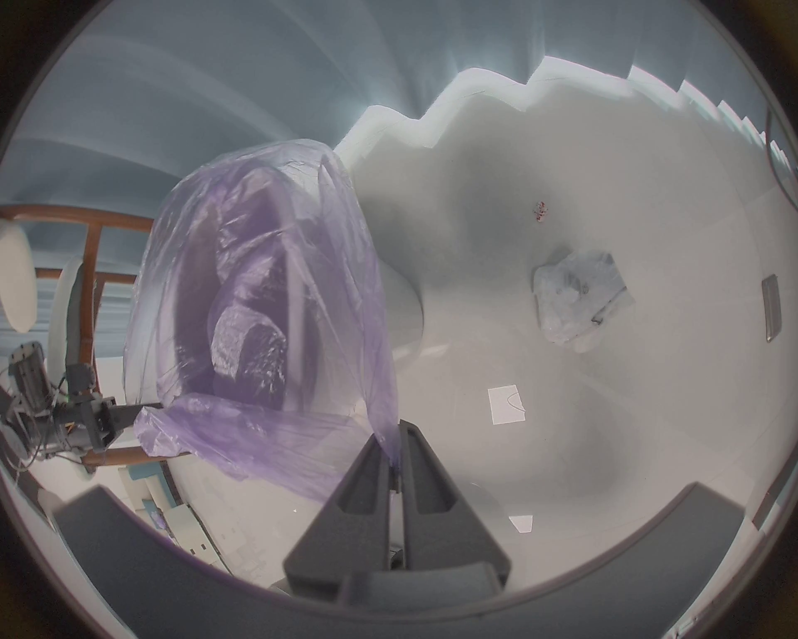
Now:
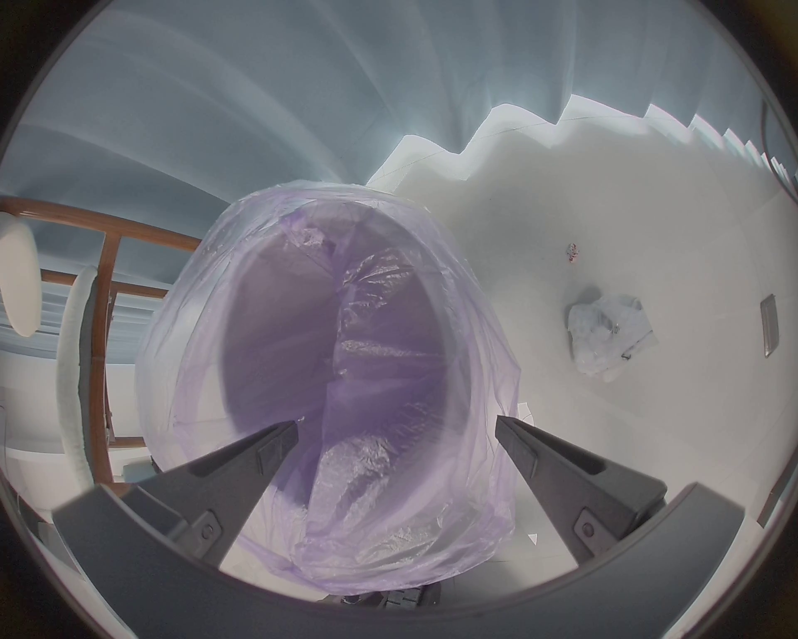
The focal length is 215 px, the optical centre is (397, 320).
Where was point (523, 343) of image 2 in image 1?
[485, 310]
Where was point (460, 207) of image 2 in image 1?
[422, 173]
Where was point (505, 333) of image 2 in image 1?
[465, 299]
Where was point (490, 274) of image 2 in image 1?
[450, 238]
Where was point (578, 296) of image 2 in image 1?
[547, 257]
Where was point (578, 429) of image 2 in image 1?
[549, 406]
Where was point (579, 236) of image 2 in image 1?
[548, 194]
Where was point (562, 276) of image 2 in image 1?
[529, 237]
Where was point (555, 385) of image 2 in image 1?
[521, 355]
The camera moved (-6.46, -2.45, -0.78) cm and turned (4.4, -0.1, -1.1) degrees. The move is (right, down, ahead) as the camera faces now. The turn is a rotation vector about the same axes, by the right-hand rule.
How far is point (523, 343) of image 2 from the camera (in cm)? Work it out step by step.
Same point in image 1: (485, 310)
Lens distortion: too large to triangulate
Estimated depth ≈ 28.8 cm
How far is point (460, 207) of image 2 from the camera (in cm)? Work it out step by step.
Same point in image 1: (422, 173)
Lens distortion: too large to triangulate
Estimated depth ≈ 35.0 cm
